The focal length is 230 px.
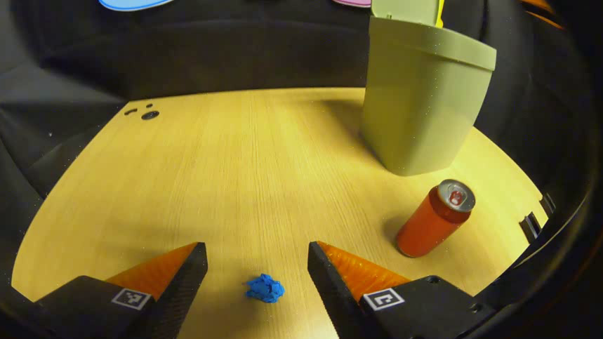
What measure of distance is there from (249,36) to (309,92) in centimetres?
26.9

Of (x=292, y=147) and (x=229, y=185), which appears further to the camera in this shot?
(x=292, y=147)

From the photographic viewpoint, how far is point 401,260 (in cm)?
26.5

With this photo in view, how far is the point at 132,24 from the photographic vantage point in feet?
1.039

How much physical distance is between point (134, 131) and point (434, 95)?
2.075ft

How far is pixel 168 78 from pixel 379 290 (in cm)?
68.2

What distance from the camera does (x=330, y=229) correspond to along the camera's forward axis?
30.0 centimetres

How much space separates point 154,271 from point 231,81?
1.994 feet

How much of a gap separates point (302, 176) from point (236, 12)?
455 millimetres

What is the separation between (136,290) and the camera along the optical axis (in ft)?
0.221

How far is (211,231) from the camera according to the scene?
10.88 inches

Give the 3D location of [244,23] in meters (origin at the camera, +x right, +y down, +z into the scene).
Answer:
(-0.119, -0.401, 0.425)

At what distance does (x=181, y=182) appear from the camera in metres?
0.336

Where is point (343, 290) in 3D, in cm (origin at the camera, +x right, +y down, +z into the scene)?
(2.3, 6.4, 9.1)

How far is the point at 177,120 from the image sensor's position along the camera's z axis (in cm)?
48.8

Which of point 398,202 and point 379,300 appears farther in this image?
point 398,202

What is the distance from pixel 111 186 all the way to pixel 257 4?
55.5 centimetres

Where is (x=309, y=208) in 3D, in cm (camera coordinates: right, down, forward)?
(1.4, 6.4, 32.8)

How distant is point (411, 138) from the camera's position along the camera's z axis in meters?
0.335

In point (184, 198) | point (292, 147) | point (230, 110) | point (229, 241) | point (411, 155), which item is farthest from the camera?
point (230, 110)

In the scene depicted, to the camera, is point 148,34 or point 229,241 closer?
point 229,241

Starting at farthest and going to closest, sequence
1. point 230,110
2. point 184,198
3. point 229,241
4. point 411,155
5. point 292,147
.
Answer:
1. point 230,110
2. point 292,147
3. point 411,155
4. point 184,198
5. point 229,241

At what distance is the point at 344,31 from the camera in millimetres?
493
